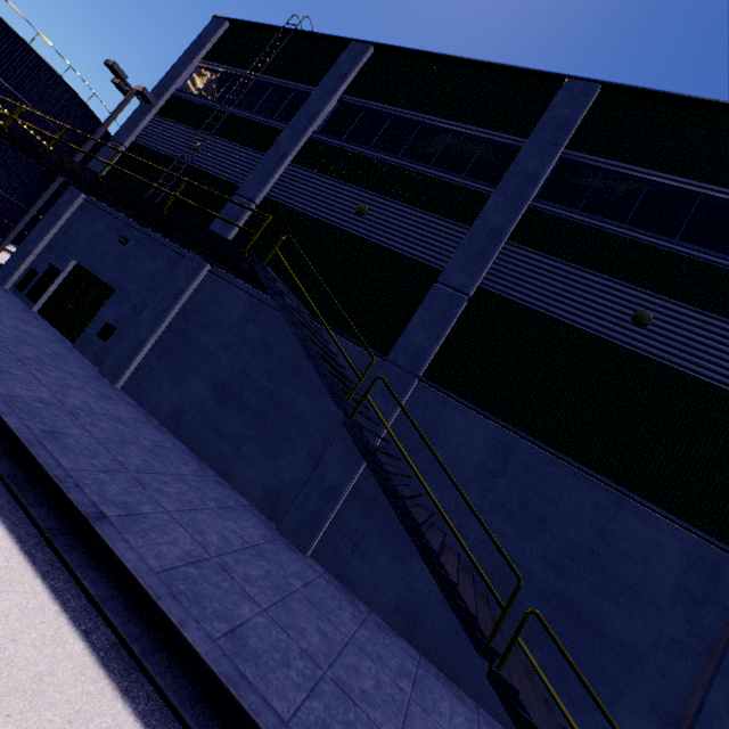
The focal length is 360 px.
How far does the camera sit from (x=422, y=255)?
10.3 metres

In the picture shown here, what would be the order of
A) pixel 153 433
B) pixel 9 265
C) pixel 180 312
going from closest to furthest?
pixel 153 433
pixel 180 312
pixel 9 265

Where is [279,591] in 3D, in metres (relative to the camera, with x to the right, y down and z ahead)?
(-1.50, 4.01, 6.44)

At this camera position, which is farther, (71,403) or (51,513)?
(71,403)

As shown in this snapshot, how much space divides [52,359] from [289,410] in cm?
694

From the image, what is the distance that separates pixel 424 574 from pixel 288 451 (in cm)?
429

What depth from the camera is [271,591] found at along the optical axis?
6.29m

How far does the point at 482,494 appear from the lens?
8039 millimetres

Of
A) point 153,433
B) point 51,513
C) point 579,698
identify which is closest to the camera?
point 51,513

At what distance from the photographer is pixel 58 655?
3.61 m

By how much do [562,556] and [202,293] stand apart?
39.6 ft

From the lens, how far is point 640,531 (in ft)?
23.5

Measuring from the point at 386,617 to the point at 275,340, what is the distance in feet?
24.4

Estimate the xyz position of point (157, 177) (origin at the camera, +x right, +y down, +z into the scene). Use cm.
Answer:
(-815, -739, 1437)

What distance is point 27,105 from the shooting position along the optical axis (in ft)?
83.8

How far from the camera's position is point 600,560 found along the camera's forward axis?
7164 millimetres

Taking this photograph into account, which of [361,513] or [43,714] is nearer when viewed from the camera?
[43,714]

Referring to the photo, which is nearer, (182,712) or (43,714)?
(43,714)

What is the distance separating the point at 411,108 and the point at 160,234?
31.9ft

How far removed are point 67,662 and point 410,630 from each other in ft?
20.2

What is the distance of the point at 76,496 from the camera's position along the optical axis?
5.48 m

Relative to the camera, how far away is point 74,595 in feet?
14.1

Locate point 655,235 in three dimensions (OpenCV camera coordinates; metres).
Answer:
(7.07, -3.14, 8.85)
